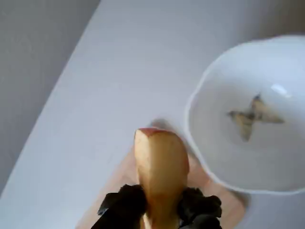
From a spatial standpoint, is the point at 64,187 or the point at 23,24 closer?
the point at 23,24

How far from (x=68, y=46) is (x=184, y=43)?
219 mm

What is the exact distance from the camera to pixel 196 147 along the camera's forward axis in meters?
0.221

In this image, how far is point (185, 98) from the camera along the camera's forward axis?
23.3 cm

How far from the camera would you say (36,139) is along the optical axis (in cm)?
35.2

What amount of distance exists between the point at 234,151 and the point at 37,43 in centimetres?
35.0

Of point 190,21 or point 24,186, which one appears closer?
point 190,21

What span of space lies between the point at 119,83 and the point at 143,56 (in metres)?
0.056

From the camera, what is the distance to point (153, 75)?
0.827ft

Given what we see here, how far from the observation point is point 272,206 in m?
0.193

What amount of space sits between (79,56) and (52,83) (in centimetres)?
8.8

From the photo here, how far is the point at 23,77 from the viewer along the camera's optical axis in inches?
11.94

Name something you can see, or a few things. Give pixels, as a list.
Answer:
- pale-yellow apple slice (161,167)

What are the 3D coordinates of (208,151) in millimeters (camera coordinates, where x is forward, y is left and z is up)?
(218, -91, -34)

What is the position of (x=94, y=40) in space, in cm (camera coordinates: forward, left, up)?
(29.4, 7.8, 15.0)

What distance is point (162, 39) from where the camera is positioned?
24.7 centimetres

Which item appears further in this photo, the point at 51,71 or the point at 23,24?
the point at 51,71

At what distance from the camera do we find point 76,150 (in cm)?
30.9
